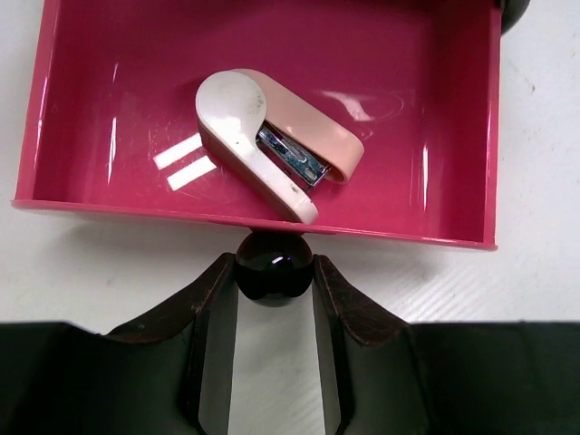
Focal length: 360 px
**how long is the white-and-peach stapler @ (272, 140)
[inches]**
Approximately 2.2 in

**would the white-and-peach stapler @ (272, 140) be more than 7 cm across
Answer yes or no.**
No

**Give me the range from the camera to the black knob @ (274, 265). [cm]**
Approximately 11.9 cm

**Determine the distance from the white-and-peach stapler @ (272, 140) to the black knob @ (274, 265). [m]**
Approximately 0.047 m

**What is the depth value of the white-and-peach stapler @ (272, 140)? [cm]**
Approximately 13.2 cm

